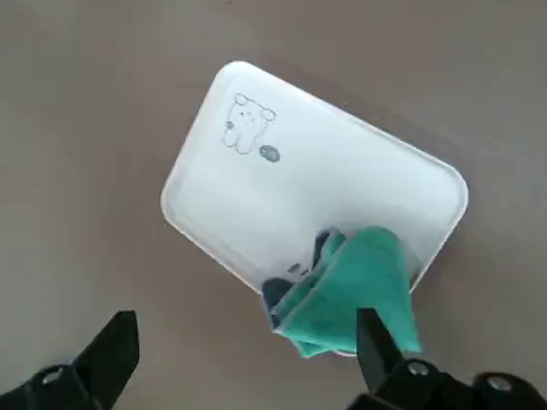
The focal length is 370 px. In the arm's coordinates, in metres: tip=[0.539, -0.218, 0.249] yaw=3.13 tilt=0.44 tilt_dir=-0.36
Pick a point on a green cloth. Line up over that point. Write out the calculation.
Green cloth: pixel (360, 270)
Going straight down, the gripper lands at: (357, 243)
Offset right in the image ≈ 0.004 m
Offset up in the image ≈ -0.023 m
Image right, in the arm's axes = (cos(yaw), sin(yaw)) = (cos(3.13), sin(3.13)) = (-1.000, 0.012)
Image up, in the arm's axes = (-sin(yaw), cos(yaw)) = (-0.012, -1.000)
Move = offset right × image right + offset up × image up = 0.004 × (-1.000, 0.012) + (-0.023) × (-0.012, -1.000) = (-0.004, 0.023) m
Goal = tip + move = (0.539, -0.218) + (-0.004, 0.023) = (0.535, -0.195) m
Length of the move = √((-0.004)² + 0.023²) = 0.023 m
Lined up to begin with (within 0.02 m)? 0.023 ≥ 0.02, so no
